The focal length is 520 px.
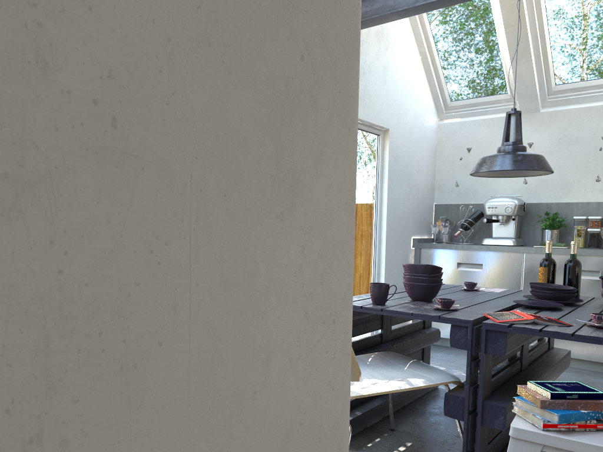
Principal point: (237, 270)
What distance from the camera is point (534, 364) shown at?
9.65ft

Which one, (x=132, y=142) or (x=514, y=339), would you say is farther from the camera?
(x=514, y=339)

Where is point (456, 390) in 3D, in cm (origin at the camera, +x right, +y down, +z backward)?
(102, 57, -243)

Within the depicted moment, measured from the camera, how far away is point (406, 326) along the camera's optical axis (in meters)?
3.60

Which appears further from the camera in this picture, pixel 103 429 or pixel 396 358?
pixel 396 358

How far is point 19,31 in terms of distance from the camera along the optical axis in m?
0.44

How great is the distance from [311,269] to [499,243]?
482cm

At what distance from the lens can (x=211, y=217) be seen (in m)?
0.62

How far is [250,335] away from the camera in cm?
69

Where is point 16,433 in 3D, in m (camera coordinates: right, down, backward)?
(-0.20, 0.15, -0.46)

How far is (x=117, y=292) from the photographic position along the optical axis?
1.74ft

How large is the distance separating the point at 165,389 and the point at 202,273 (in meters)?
0.14

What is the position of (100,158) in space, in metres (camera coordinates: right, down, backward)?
(-0.13, -0.11, -0.50)

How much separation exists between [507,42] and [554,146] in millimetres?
1104

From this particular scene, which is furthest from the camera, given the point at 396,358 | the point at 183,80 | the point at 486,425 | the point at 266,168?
the point at 396,358

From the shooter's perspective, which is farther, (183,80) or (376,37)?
(376,37)

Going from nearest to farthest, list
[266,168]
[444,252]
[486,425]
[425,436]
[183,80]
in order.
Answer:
[183,80], [266,168], [486,425], [425,436], [444,252]

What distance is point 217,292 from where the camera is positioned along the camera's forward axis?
64cm

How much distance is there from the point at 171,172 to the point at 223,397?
0.29 m

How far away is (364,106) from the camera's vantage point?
446cm

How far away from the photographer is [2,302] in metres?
0.44

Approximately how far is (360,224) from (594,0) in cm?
262

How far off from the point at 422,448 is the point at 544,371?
0.79 meters
